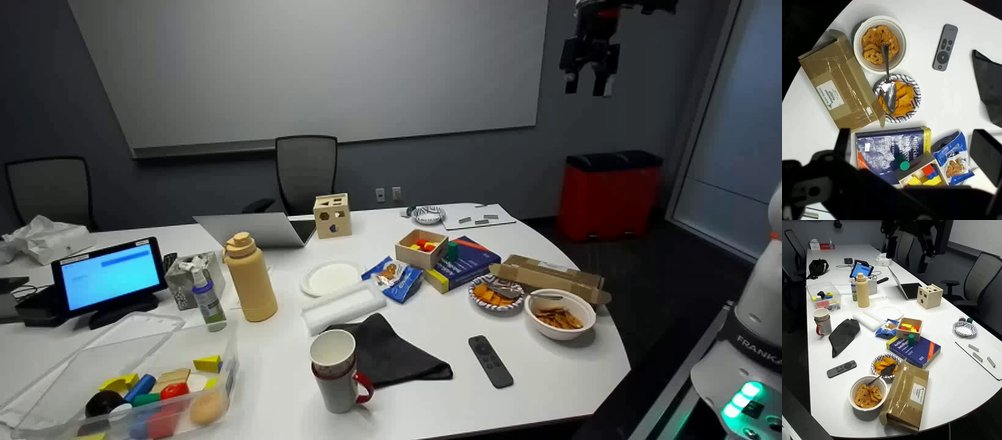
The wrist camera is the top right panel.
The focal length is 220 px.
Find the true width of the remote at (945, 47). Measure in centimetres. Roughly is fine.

5 cm.

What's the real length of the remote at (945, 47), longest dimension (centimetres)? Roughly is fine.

14 cm.

